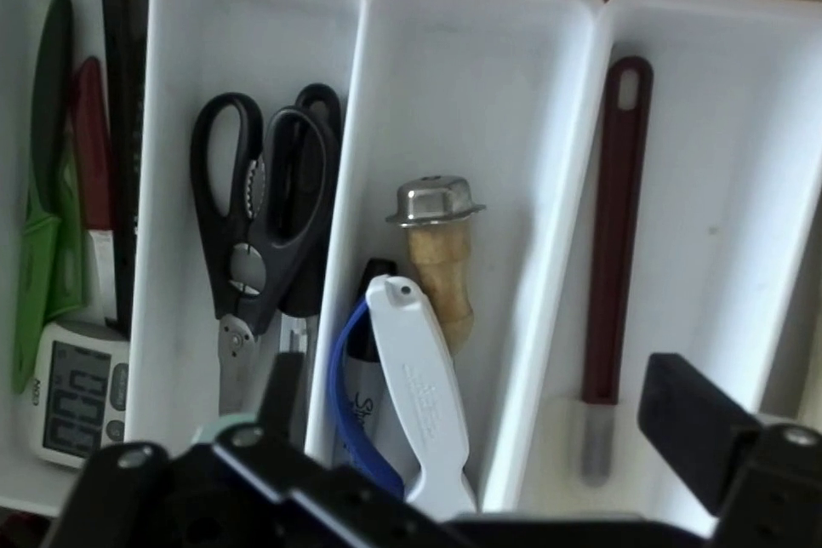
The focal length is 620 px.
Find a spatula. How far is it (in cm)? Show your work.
Location: (610, 281)
Endpoints: (596, 484), (630, 57)
Apparent span = √((630 − 596)² + (484 − 57)²) = 428 px
Real span ≈ 20.9 cm
Distance from the camera = focal length × real span ÷ apparent span = 620 × 20.9 ÷ 428 = 30.3 cm
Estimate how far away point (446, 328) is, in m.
0.29
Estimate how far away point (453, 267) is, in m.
0.29
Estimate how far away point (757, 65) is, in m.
0.28
